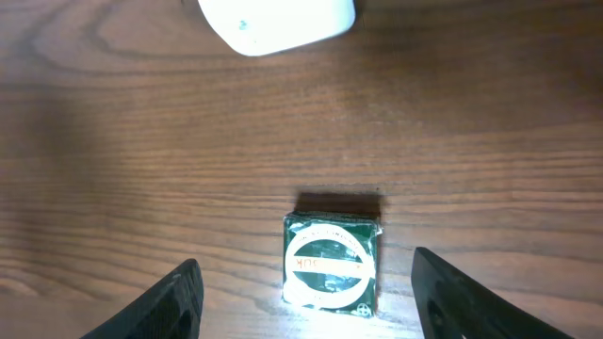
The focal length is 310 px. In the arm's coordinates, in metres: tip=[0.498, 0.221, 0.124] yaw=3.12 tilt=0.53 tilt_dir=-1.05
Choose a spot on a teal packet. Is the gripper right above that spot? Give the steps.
Teal packet: pixel (330, 262)
Going straight down, the gripper lands at: (346, 227)
Gap right in the picture ~ -0.011 m
Gap up in the picture ~ -0.023 m
Picture right, in the arm's axes = (cos(yaw), sin(yaw)) = (cos(3.12), sin(3.12)) = (-1.000, 0.022)
Picture up, in the arm's axes = (-sin(yaw), cos(yaw)) = (-0.022, -1.000)
Move = gap right * picture right + gap up * picture up = -0.011 * (-1.000, 0.022) + (-0.023) * (-0.022, -1.000) = (0.012, 0.023) m
Goal = tip + move = (0.498, 0.221) + (0.012, 0.023) = (0.510, 0.244) m
Length of the move = sqrt(0.012**2 + 0.023**2) = 0.026 m
Lined up (within 0.02 m)? 0.026 >= 0.02, so no
